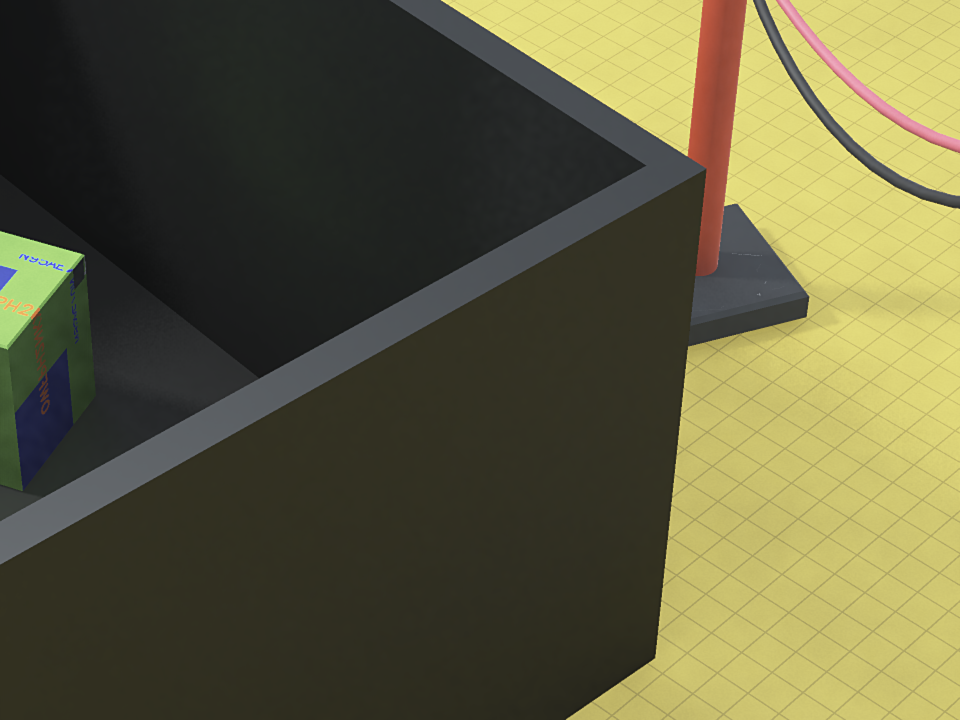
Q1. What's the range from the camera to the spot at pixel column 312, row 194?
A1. Approximately 1.011 meters.

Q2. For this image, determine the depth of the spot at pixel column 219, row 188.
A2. Approximately 1.060 meters.

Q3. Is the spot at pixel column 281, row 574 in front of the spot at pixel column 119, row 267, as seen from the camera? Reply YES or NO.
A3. YES.

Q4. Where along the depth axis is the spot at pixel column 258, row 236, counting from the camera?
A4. Approximately 1.054 meters.

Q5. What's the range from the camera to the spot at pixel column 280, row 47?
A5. Approximately 0.984 meters.

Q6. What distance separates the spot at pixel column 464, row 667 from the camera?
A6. Approximately 0.906 meters.

